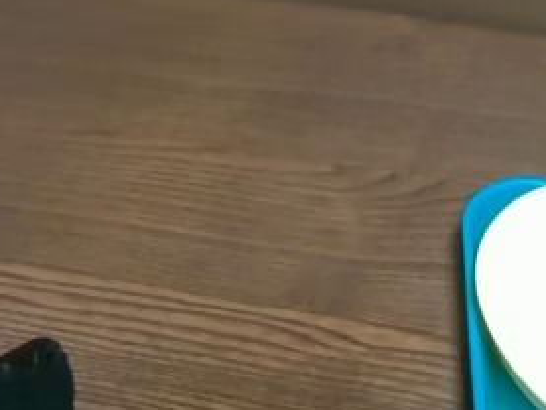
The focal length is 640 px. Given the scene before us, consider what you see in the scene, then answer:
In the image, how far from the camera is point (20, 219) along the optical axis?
1.233ft

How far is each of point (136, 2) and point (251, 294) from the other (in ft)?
1.25

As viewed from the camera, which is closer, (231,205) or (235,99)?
(231,205)

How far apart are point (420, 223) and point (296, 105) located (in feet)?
0.48

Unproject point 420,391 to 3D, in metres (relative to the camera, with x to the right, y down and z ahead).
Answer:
(0.065, 0.081, 0.279)

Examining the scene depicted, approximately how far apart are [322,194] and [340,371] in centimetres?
12.4

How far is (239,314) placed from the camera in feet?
1.04

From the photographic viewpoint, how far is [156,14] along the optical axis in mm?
586

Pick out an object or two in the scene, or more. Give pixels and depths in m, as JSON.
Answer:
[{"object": "tray", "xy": [493, 395], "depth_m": 0.272}]

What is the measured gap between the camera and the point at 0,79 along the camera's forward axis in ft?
1.62

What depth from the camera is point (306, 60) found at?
0.52 metres

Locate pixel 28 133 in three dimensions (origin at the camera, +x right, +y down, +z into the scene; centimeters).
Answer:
(-15.5, -4.8, 44.1)

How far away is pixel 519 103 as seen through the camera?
0.46 m

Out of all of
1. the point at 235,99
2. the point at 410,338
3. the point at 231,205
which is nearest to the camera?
the point at 410,338

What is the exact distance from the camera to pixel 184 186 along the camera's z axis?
395 millimetres

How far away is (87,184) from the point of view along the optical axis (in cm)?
39.9

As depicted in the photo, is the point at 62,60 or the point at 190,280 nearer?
the point at 190,280

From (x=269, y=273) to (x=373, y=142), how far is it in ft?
0.44
